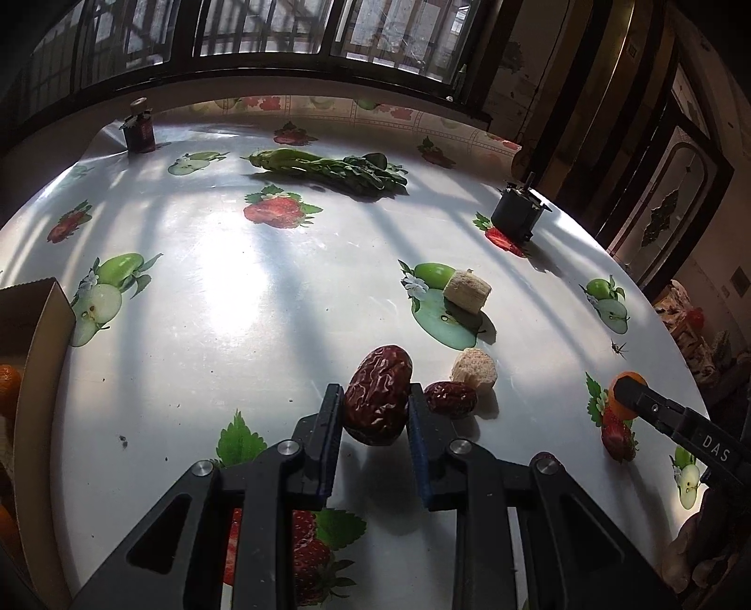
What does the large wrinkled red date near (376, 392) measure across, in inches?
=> 1.0 in
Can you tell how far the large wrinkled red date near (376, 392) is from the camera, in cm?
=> 10.8 cm
